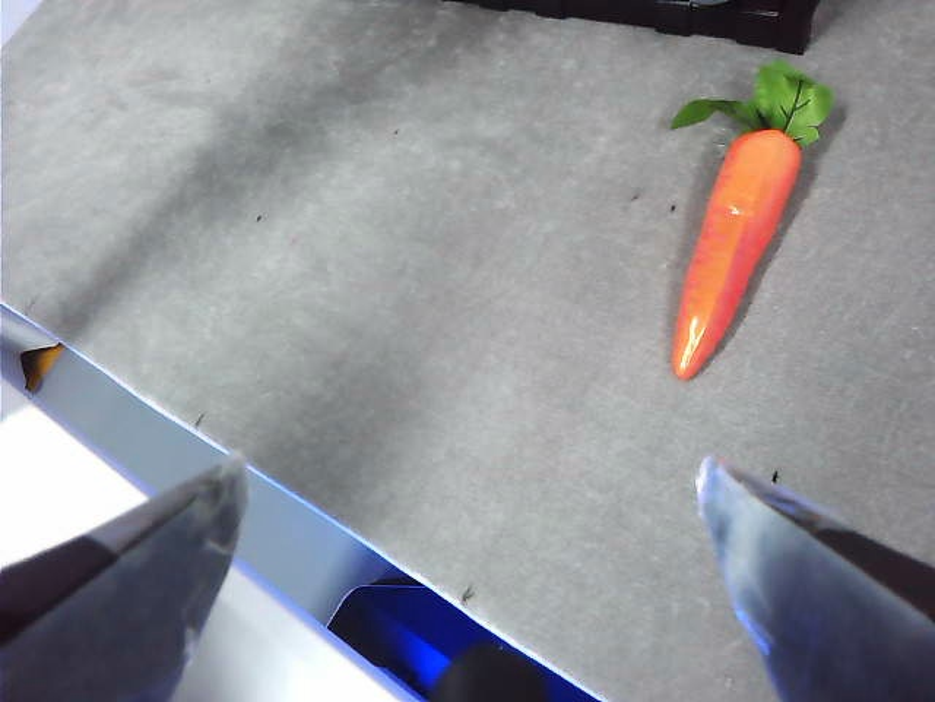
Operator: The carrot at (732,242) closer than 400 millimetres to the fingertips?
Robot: yep
